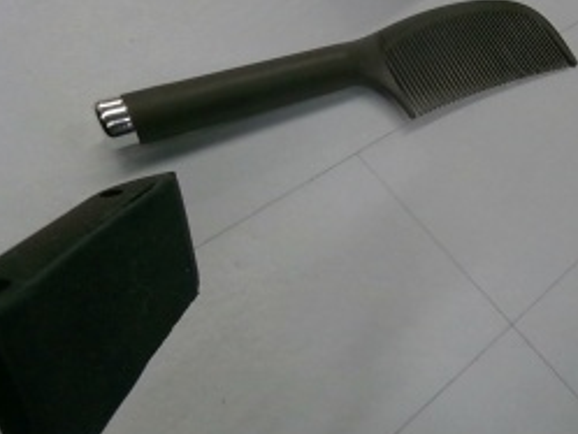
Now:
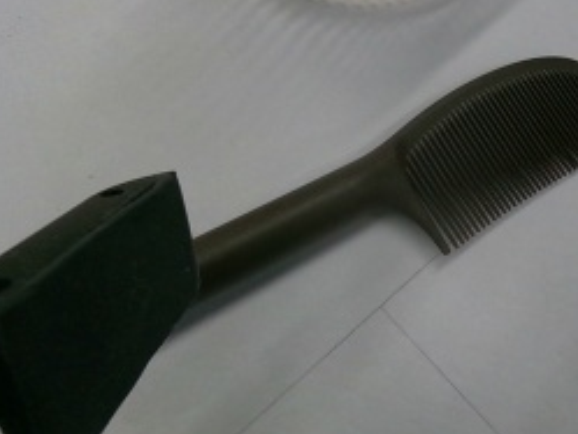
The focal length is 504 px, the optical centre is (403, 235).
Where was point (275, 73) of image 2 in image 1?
out of view
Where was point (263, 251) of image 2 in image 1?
[266, 91]
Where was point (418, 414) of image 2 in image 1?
[383, 232]
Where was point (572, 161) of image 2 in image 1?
[521, 73]
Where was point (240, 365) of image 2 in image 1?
[238, 179]
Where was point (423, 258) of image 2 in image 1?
[395, 123]
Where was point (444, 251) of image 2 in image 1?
[412, 118]
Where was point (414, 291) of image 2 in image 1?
[386, 146]
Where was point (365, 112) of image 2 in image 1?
[356, 23]
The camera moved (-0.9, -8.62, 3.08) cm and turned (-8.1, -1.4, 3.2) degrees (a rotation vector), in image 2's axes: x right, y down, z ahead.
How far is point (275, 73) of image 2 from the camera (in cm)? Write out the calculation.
Same point in image 1: out of view, so can't triangulate
Depth by eye ≈ 19.3 cm
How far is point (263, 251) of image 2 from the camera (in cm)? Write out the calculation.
Same point in image 1: (266, 91)
Lens distortion: small
With the camera's turn undone = (266, 91) rotated by (8.1, 1.4, -3.2) degrees = (262, 20)
Disparity in y = 20 - 251 = -231 px
Pixels from centre = 20 - 235 = -215 px
Depth = (focal length × move down - pixels from centre × move ahead) / disparity = (504 × (-8.62) - (-215) × 3.08) / (-231) = (-4344.48 - (-662.2)) / (-231) = -3682.28 / (-231) = 15.9 cm
